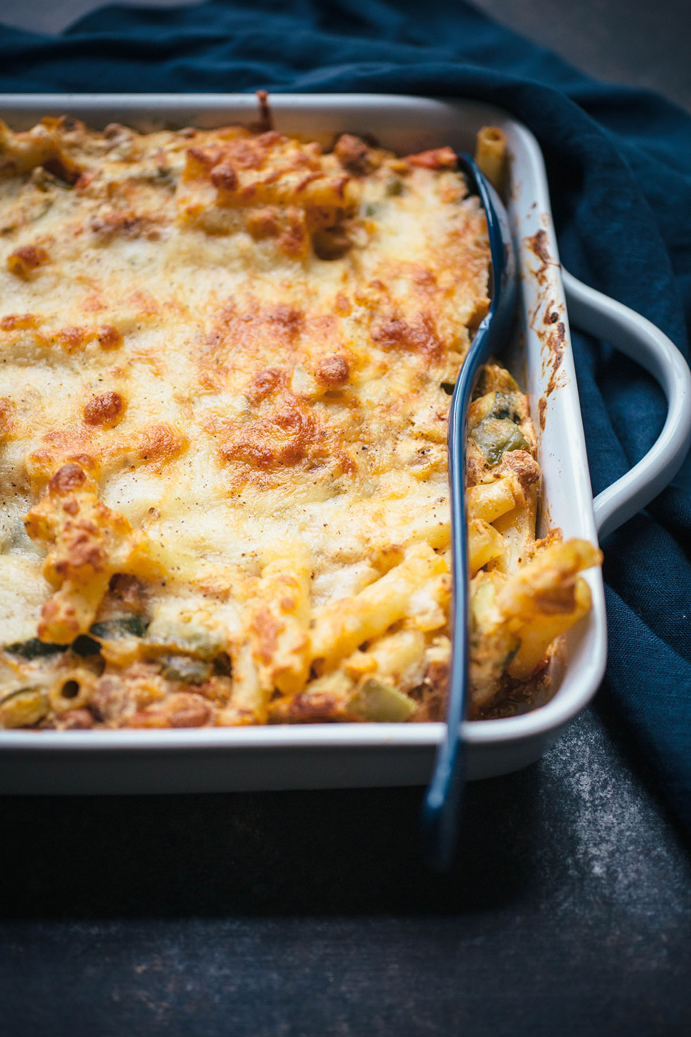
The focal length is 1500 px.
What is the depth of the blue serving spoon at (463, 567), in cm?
43.9
